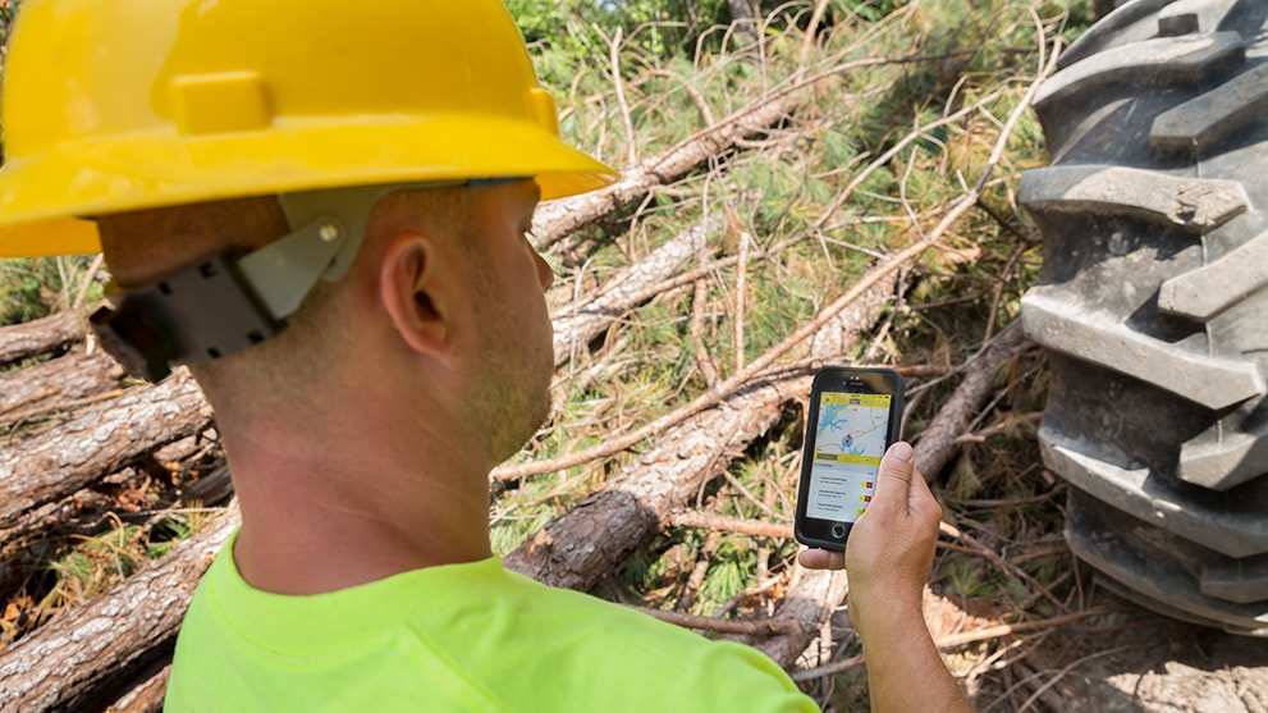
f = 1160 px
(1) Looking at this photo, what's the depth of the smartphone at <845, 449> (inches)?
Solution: ~36.4 inches
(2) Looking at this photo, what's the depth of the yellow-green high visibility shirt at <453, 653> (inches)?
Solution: ~21.7 inches
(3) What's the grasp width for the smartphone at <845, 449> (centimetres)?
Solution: ~6.1 centimetres
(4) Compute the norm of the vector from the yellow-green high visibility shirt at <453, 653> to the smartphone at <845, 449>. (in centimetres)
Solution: ~45.7 centimetres
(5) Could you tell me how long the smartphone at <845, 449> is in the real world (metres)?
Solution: ~0.147 metres
